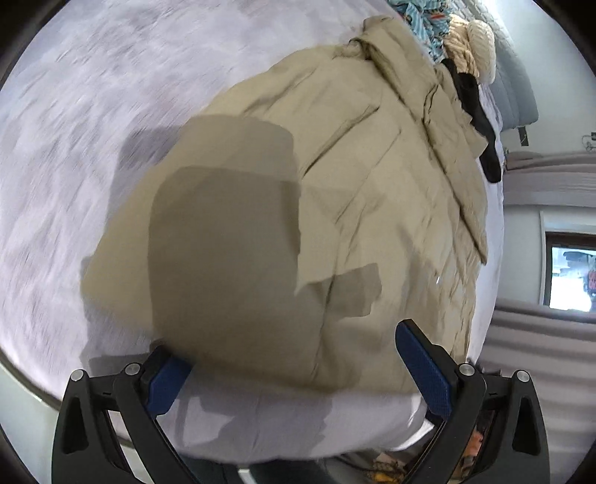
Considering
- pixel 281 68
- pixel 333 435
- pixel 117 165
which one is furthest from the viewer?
pixel 333 435

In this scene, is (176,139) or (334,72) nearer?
(176,139)

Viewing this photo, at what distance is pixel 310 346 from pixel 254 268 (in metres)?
0.052

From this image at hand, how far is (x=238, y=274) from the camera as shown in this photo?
0.095 metres

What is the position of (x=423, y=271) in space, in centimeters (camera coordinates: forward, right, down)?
(20.7, 12.2, 1.6)

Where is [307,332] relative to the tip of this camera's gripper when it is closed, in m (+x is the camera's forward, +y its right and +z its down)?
(-0.016, 0.004, 0.005)

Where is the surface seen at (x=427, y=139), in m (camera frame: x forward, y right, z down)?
(0.257, 0.177, -0.161)

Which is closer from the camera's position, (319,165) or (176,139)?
(176,139)

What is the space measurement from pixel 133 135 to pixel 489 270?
35.62 inches

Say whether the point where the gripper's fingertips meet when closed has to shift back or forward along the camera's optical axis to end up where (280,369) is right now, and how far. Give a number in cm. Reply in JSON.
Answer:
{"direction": "back", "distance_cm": 2.4}

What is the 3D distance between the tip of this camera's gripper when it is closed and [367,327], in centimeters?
5.1

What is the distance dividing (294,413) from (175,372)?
0.277 feet

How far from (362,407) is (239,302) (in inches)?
5.90

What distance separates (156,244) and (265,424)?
0.115m

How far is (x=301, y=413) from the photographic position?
124 millimetres

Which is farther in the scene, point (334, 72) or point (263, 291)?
point (334, 72)

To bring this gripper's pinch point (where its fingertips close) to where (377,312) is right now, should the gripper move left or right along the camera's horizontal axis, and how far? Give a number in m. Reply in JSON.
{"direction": "right", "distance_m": 0.055}

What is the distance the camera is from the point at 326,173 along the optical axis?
0.130 metres

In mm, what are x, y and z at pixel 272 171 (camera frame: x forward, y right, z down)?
(108, -14, -41)

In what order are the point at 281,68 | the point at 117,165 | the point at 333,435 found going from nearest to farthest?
the point at 117,165
the point at 281,68
the point at 333,435

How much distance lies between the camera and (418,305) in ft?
0.660

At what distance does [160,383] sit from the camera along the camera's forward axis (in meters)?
0.062

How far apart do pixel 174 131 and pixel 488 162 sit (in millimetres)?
960

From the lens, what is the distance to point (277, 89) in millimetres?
112

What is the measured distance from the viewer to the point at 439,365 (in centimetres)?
6.7

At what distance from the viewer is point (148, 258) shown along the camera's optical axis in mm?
75

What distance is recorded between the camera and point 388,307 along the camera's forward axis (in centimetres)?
16.4
